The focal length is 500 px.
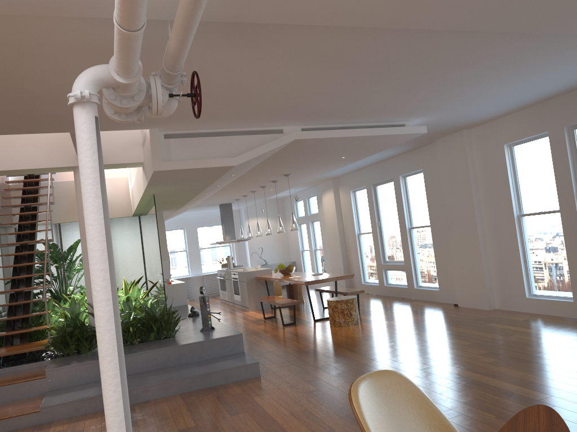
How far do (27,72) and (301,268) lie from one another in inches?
469

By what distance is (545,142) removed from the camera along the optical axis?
21.1 feet

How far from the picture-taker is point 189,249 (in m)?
15.0

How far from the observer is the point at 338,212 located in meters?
11.9

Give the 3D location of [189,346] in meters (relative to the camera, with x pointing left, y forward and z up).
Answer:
(1.11, 5.62, -1.47)

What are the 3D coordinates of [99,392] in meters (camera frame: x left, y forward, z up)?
(1.82, 4.82, -1.70)

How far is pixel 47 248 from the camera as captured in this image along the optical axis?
6885 mm

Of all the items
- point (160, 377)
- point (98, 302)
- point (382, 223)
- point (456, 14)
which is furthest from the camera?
point (382, 223)

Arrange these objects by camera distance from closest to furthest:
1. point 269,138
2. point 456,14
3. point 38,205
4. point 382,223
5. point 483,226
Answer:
point 456,14
point 269,138
point 483,226
point 38,205
point 382,223

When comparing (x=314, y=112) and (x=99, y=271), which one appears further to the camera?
(x=314, y=112)

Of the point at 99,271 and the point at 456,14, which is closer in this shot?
the point at 99,271

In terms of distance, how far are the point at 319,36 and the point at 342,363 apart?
348 centimetres

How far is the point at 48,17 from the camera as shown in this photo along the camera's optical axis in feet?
8.64

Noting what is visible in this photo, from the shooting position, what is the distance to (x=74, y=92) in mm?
2203

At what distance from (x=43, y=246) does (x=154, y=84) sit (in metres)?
8.27

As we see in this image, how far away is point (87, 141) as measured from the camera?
7.35 feet

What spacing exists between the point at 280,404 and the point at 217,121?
284cm

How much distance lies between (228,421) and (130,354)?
74.0 inches

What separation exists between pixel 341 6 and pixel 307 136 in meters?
3.04

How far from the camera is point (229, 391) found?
4846 mm

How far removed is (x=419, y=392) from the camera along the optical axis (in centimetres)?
230

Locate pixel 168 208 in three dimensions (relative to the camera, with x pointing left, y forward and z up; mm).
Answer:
(2276, 9456, 144)

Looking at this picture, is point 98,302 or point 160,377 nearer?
point 98,302
